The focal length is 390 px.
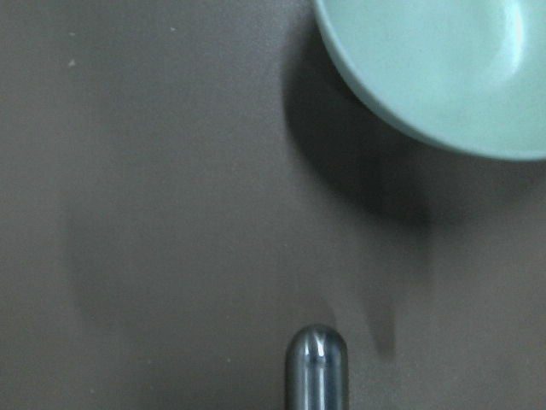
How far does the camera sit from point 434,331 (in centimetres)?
17.8

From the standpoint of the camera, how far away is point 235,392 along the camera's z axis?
0.577 ft

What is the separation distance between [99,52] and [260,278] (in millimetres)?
123

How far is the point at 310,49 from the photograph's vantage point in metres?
0.18

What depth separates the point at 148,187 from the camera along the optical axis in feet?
0.57

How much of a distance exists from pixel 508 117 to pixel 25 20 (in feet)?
0.69

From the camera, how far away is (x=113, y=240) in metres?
0.17

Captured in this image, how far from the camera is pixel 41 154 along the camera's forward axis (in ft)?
0.57

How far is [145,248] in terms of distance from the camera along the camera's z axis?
0.17m

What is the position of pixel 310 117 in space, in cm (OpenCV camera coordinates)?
(1.6, -3.9, 17.7)

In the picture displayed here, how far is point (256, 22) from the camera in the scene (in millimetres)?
176

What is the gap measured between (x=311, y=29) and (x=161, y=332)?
0.494 ft

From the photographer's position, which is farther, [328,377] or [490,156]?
[328,377]

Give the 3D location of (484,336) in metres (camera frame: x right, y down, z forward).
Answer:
(0.095, 0.060, 0.179)

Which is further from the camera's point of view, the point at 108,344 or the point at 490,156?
the point at 108,344

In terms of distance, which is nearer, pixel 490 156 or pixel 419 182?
pixel 490 156

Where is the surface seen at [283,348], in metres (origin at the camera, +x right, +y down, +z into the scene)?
(0.004, 0.065, 0.176)

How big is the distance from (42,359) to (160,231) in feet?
0.25

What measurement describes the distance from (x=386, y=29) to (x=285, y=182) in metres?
0.08

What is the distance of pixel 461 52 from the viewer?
0.574 ft

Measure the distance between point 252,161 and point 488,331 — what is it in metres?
0.13
